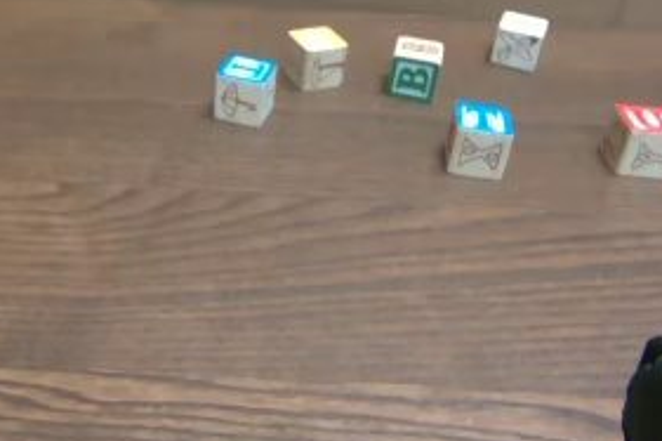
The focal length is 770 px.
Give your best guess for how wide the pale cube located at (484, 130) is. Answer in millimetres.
32 mm
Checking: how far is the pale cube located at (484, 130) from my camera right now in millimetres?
408 mm
